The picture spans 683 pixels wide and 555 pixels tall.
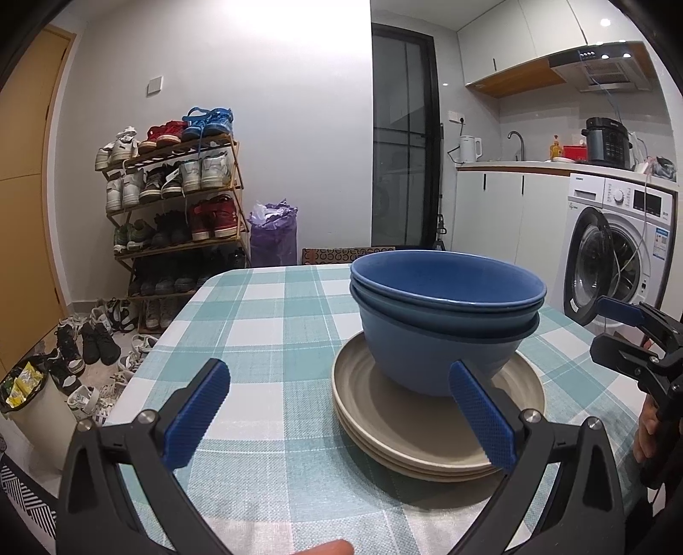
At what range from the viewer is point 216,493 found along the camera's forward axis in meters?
0.127

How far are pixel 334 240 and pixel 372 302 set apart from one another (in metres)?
1.208

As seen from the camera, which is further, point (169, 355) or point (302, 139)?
point (302, 139)

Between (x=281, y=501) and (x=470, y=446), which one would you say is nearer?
(x=281, y=501)

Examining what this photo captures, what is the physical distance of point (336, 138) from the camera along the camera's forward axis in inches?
45.74

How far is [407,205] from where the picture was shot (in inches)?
80.29

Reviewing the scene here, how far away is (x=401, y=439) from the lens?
0.544 feet

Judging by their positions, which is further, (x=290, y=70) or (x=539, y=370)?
(x=290, y=70)

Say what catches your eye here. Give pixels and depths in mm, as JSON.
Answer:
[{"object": "checked table", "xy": [256, 325], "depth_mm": 367}, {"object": "shoe rack", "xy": [171, 205], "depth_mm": 1023}]

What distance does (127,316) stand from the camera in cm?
104.7

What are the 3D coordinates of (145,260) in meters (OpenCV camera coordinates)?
(-0.991, -0.118, 1.071)

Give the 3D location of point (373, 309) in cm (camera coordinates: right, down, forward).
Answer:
(2.2, 1.7, 17.0)

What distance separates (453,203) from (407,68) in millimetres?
1273

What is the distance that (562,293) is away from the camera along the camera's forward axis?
946 millimetres

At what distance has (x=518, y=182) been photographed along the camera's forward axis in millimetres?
1280

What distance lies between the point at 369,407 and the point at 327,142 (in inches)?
49.33

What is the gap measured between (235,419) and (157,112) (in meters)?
1.540

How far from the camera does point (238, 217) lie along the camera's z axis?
41.67 inches
